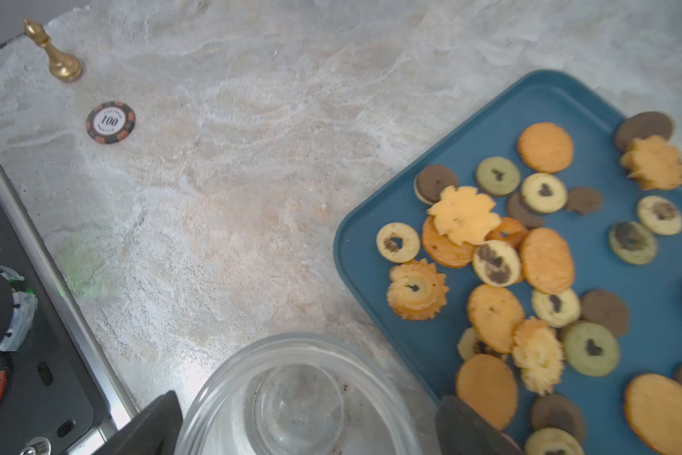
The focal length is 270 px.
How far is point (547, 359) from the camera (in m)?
0.174
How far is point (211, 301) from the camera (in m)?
0.200
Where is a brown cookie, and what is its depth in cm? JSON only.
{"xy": [605, 311], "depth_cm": 19.1}
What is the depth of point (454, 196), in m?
0.197
